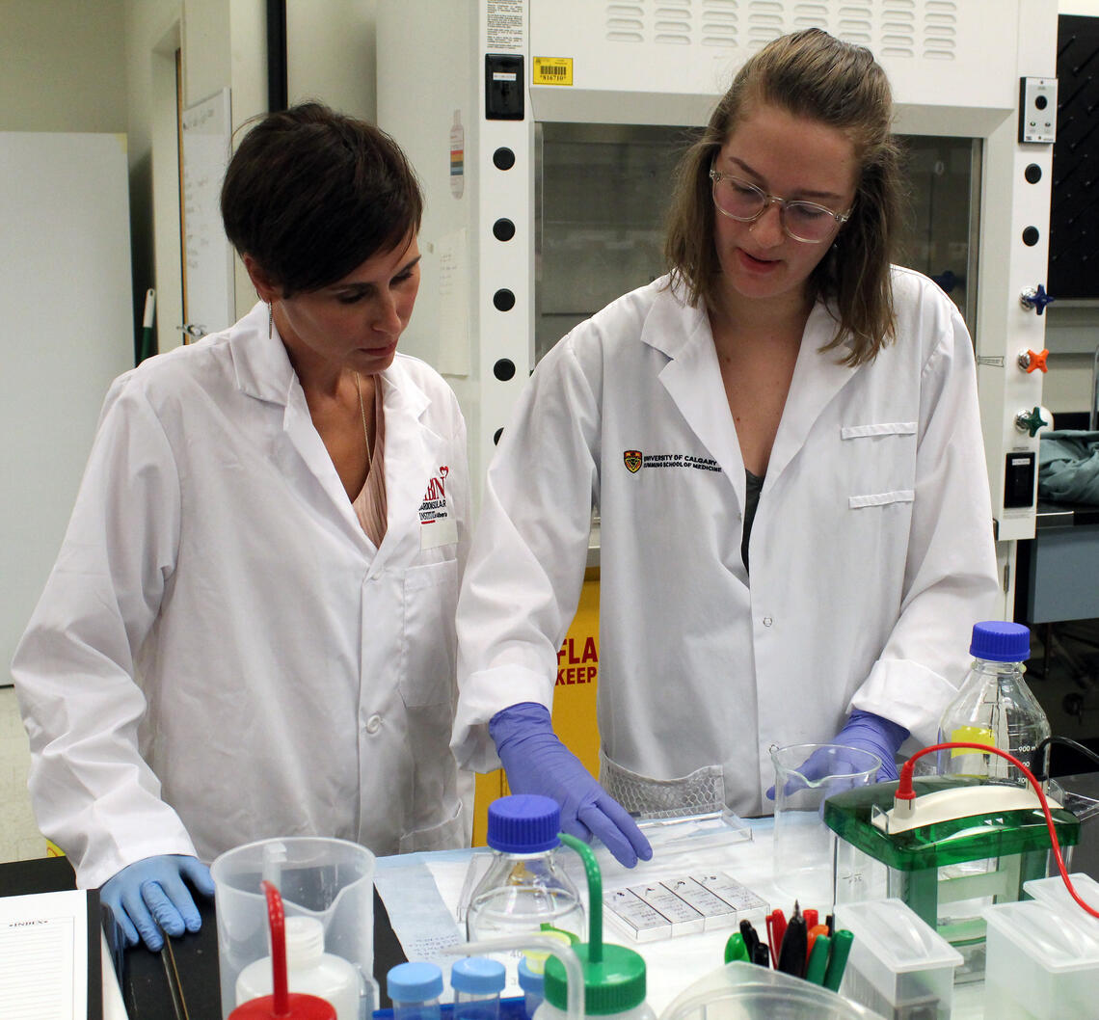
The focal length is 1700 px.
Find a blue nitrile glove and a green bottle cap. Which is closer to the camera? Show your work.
Blue nitrile glove: pixel (563, 781), depth ≈ 148.5 cm
Green bottle cap: pixel (601, 980), depth ≈ 107.8 cm
Comparison: 107.8 < 148.5
Closer to the camera: green bottle cap
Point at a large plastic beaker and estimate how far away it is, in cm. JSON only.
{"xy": [808, 813], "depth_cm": 152.6}
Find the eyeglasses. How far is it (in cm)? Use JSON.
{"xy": [790, 212], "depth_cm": 160.2}
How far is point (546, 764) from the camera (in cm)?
151.1
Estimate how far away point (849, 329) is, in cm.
173.7
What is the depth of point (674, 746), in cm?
173.9
